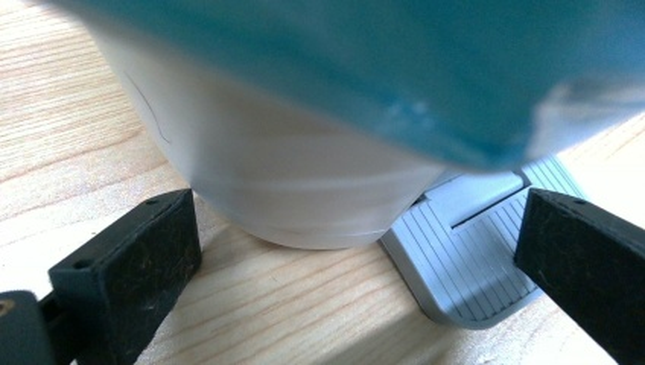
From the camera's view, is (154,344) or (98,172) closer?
(154,344)

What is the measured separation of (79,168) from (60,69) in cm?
4.7

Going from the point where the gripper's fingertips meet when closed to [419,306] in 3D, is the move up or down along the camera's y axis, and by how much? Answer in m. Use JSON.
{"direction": "down", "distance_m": 0.030}

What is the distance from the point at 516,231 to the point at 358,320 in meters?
0.051

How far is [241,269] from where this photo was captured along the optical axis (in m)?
0.098

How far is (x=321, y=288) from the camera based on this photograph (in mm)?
98

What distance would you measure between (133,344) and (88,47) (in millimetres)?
124

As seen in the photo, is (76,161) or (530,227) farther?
(76,161)

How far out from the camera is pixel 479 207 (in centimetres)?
9.4

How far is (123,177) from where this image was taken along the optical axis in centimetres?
10.7

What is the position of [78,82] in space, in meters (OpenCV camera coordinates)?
(-0.092, -0.037, 0.123)

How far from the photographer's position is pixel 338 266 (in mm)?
102

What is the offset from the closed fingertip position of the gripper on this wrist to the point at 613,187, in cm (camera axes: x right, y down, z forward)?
(10.6, -0.5, 1.6)

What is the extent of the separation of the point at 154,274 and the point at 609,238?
91 millimetres

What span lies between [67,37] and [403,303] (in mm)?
162

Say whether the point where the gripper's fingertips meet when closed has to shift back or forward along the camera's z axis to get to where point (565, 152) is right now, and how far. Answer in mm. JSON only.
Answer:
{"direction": "forward", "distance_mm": 21}

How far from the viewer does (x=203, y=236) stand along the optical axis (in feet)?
0.335

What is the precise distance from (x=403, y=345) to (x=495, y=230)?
0.042m

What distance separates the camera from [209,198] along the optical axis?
7.8 centimetres

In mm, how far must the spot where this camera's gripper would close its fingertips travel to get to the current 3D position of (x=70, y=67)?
119

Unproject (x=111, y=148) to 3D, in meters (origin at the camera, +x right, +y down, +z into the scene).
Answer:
(-0.072, -0.012, 0.112)

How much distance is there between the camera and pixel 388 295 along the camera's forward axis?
0.327ft

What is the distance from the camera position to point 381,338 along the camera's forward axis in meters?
0.094

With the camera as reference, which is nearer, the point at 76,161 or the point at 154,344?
the point at 154,344

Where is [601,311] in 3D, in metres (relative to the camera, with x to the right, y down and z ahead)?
(0.056, 0.026, 0.066)
